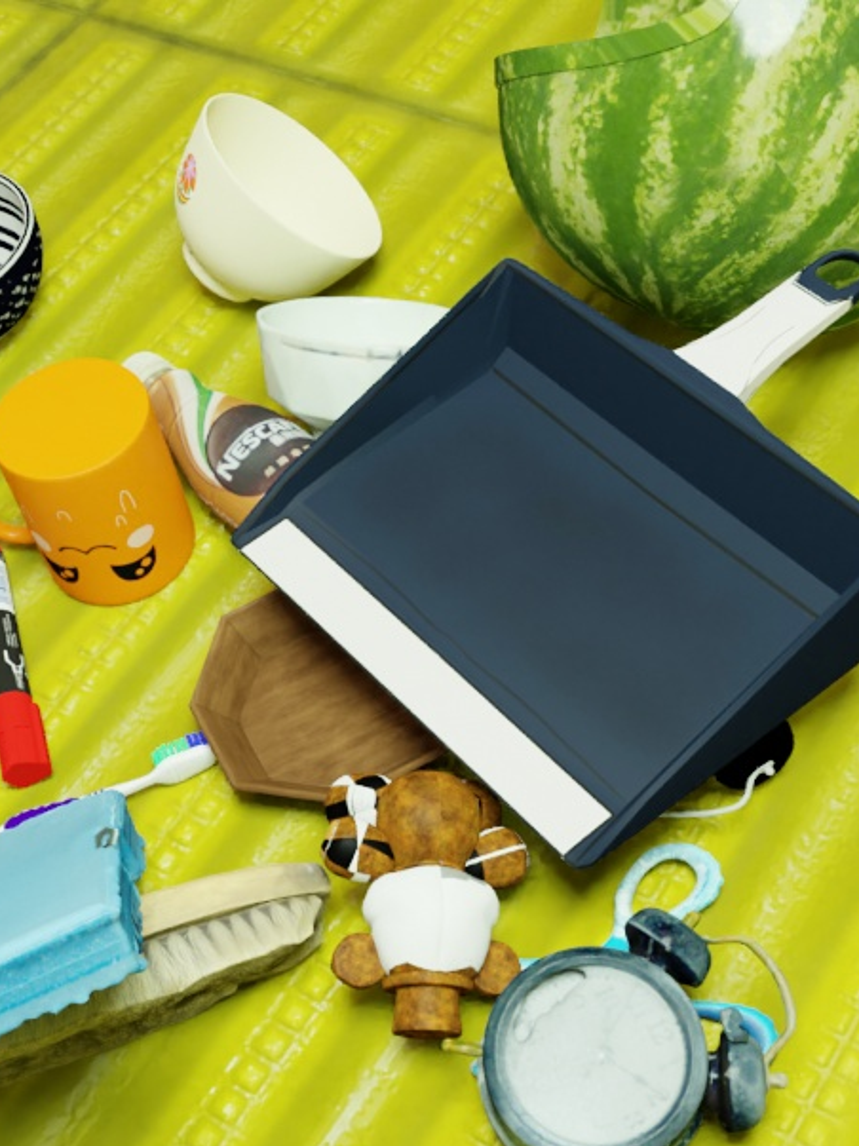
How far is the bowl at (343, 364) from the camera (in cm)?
87.1
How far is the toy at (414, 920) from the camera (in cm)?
70.6
